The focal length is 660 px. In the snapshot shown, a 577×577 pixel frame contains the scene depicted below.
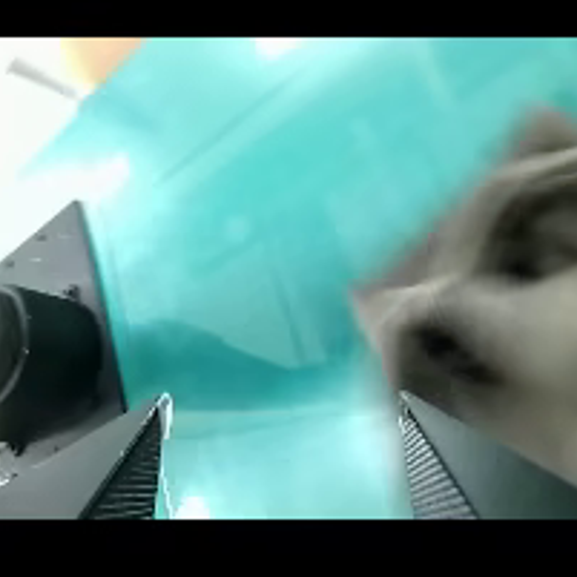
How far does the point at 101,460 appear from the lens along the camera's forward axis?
12.4 centimetres

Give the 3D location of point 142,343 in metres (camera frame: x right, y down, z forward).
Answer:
(-0.112, 0.042, 0.494)

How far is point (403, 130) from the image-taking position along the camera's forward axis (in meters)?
0.40

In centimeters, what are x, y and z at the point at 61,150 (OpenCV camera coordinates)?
(-21.3, -13.0, 61.2)

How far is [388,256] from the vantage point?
38.4cm

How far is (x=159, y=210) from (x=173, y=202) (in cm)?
1.6

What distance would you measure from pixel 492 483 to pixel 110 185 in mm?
495

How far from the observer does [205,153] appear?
49.3cm

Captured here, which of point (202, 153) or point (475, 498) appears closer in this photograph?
point (475, 498)

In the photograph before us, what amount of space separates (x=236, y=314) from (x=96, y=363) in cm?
13.8

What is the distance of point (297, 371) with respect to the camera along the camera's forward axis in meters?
0.41

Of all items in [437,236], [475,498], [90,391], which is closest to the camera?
[475,498]

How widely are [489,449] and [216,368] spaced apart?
0.33 m

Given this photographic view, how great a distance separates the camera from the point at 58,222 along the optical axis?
1.928 ft

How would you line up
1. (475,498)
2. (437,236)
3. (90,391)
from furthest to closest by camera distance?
(90,391), (437,236), (475,498)

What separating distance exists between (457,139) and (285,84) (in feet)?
0.46

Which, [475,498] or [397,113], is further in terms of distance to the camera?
[397,113]

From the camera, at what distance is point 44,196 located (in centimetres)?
61.5

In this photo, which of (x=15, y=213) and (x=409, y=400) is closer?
(x=409, y=400)

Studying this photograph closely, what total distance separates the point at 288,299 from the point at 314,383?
58mm

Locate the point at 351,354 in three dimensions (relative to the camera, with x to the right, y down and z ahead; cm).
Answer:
(3.7, 3.9, 38.5)

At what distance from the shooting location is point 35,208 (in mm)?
621

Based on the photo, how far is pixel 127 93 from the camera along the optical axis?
568 mm
